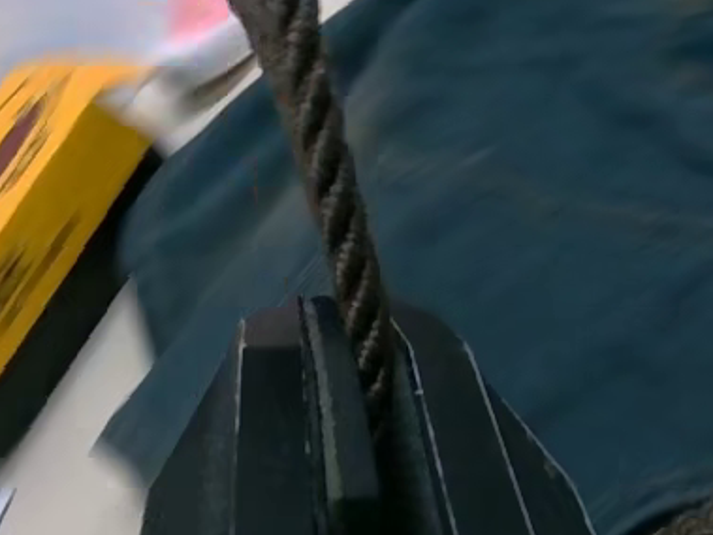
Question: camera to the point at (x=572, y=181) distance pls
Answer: 22.6 centimetres

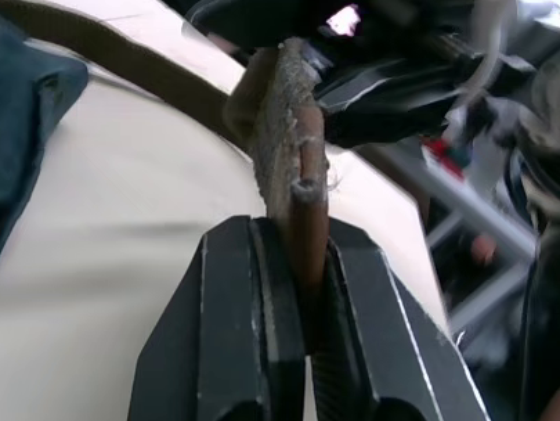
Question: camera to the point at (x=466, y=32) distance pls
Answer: 20.1 centimetres

